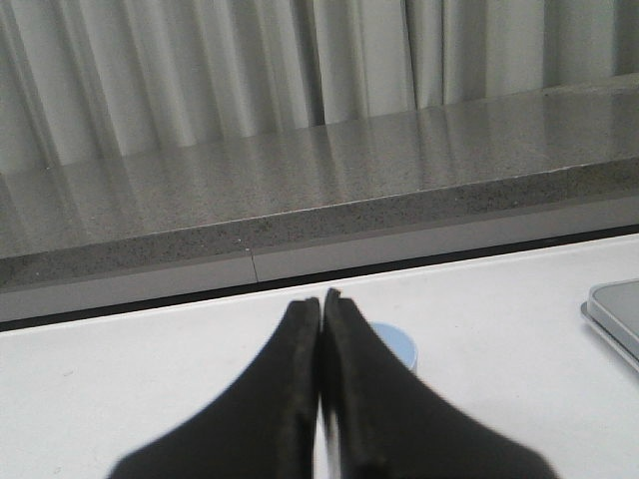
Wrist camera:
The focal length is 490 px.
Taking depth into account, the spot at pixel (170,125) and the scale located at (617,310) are 40.1 in apart.
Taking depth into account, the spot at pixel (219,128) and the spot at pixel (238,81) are 5.2 in apart.
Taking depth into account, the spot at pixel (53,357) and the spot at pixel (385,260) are 15.1 in apart.
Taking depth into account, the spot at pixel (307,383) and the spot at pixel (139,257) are 21.0 in apart.
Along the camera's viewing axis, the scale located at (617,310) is 15.1 in out.
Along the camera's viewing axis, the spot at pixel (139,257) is 22.6 in out.
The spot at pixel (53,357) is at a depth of 20.7 in.
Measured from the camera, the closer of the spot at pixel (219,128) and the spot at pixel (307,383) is the spot at pixel (307,383).
